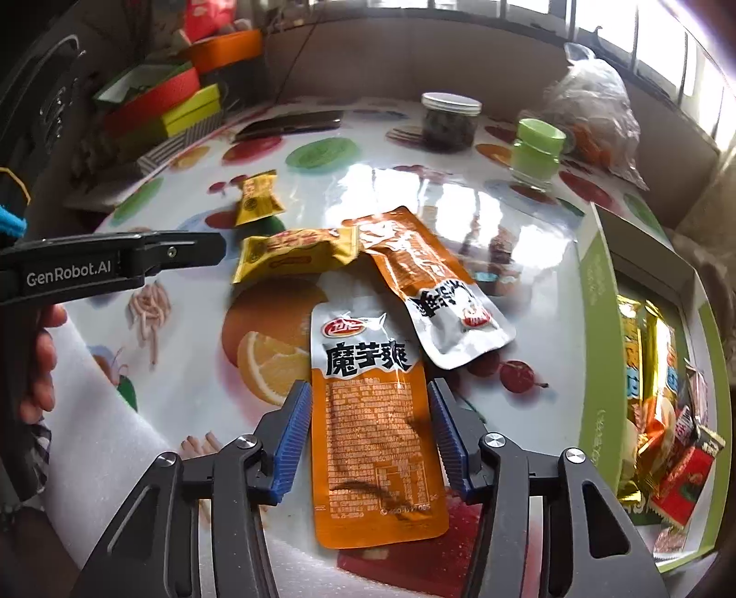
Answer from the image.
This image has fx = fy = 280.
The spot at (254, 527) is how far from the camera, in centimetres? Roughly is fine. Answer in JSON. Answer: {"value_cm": 5}
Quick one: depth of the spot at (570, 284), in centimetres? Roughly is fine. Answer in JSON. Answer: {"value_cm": 16}
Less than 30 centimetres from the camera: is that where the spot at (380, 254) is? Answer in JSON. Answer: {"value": true}
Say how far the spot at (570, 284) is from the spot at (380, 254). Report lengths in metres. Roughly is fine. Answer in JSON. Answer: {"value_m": 0.13}
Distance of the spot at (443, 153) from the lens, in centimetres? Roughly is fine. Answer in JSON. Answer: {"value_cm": 27}
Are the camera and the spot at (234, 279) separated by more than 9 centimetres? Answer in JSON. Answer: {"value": true}
